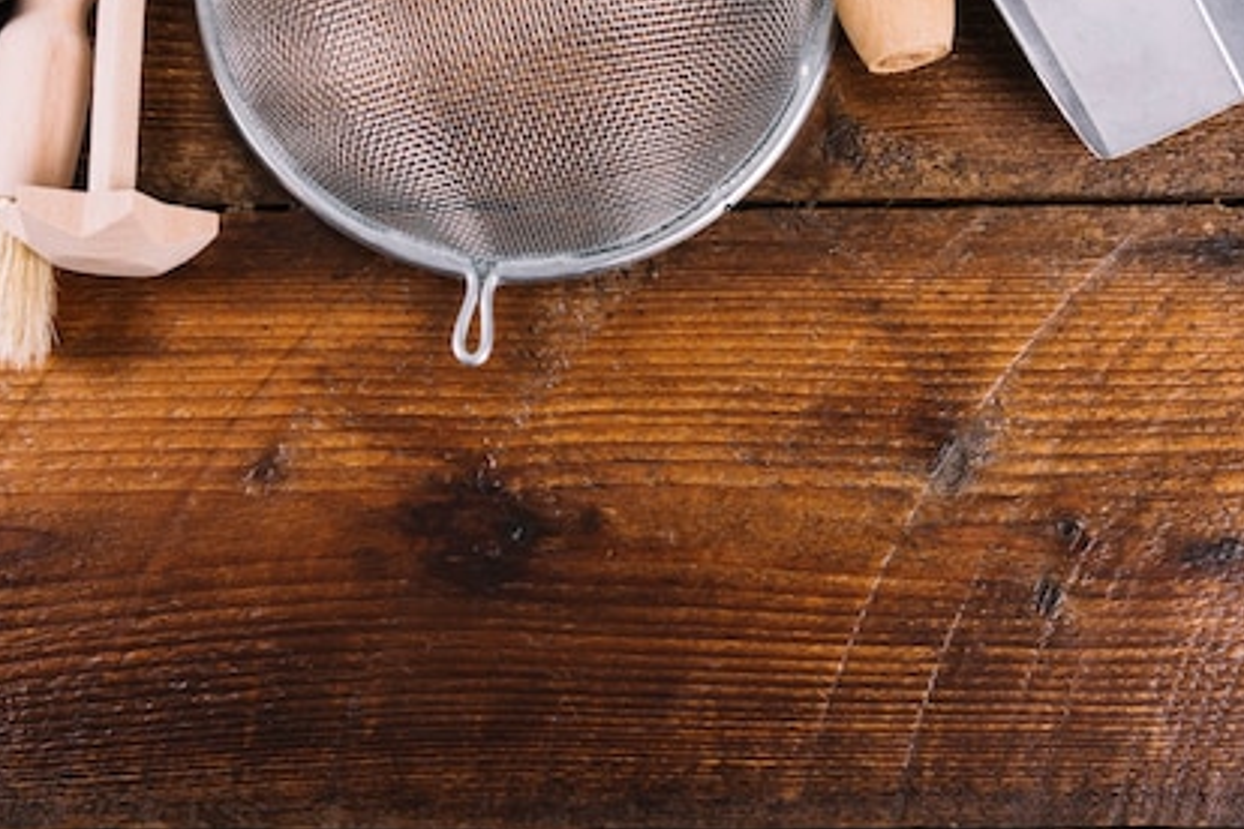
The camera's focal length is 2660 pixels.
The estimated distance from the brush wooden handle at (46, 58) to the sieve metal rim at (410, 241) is 9.5 cm.
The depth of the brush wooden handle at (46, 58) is 62.3 cm.
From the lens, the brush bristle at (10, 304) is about 63.7 cm away.
